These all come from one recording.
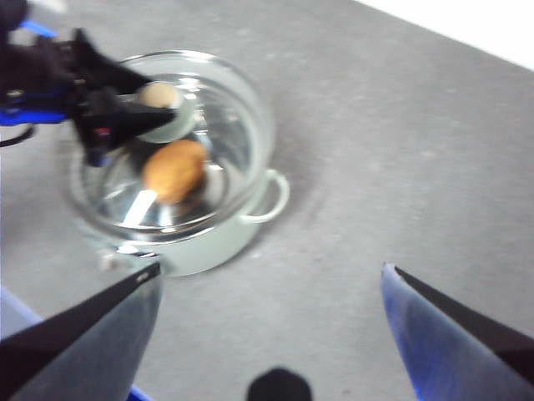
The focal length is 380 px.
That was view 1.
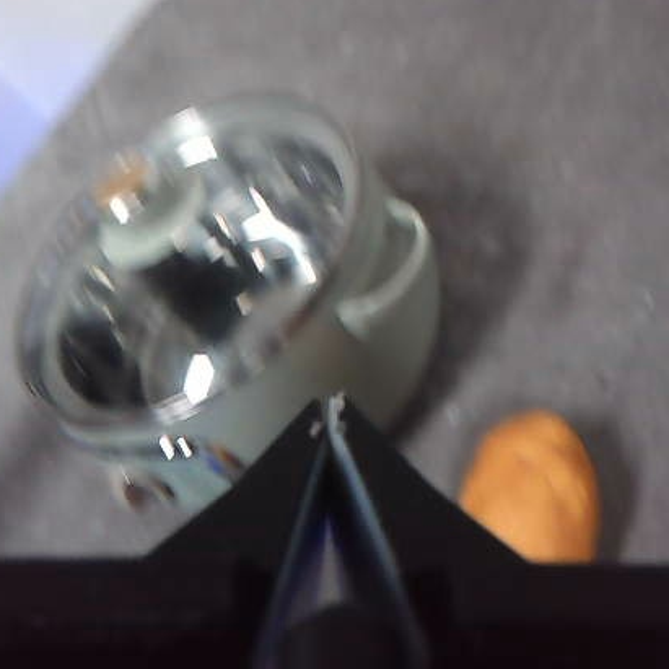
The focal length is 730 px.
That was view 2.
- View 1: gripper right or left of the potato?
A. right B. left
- A. right
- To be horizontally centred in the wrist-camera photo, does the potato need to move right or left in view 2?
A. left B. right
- A. left
